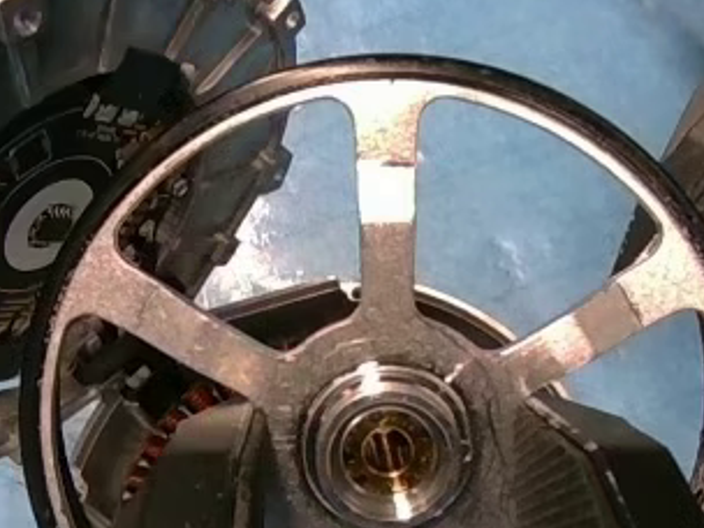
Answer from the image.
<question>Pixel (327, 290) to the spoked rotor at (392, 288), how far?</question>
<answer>~0.038 meters.</answer>
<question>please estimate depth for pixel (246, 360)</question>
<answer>~0.102 meters.</answer>
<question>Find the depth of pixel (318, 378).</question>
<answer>~0.100 meters.</answer>
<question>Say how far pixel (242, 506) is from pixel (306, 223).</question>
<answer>~0.155 meters.</answer>
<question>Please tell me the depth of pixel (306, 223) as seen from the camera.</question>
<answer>~0.228 meters.</answer>
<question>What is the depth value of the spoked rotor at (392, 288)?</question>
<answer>~0.101 meters.</answer>
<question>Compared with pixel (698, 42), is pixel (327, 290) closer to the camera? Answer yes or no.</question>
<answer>Yes.</answer>
